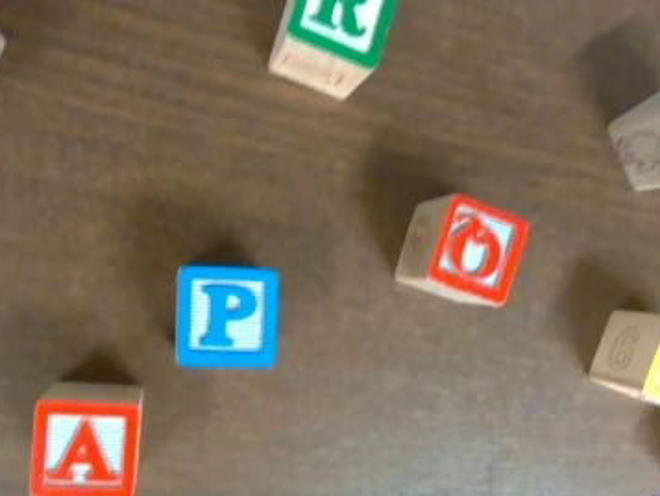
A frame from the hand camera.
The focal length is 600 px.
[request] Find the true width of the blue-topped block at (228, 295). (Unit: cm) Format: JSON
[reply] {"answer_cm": 3.1}
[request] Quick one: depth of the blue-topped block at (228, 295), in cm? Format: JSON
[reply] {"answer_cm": 18.5}
